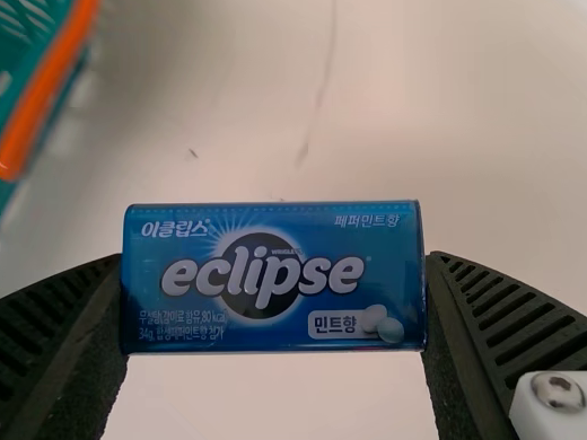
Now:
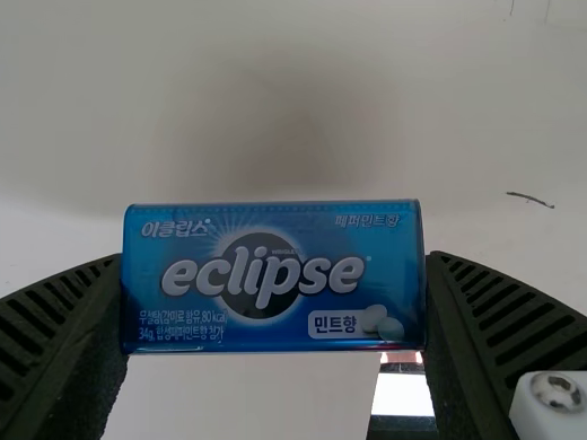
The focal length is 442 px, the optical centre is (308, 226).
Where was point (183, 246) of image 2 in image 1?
moved
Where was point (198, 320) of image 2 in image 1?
moved
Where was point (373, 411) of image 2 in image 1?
out of view
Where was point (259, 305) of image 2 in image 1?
moved
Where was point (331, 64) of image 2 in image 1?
hidden
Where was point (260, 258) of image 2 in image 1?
moved
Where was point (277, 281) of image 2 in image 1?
moved
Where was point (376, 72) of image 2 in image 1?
hidden
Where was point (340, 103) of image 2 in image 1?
hidden
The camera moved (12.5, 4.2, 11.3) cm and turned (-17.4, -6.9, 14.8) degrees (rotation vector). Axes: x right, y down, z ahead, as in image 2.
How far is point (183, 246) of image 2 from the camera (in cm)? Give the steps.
In image 1: it moved, so can't triangulate
Depth ~ 10.6 cm
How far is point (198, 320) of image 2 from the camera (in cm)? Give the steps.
In image 1: it moved, so can't triangulate
Depth ~ 10.3 cm
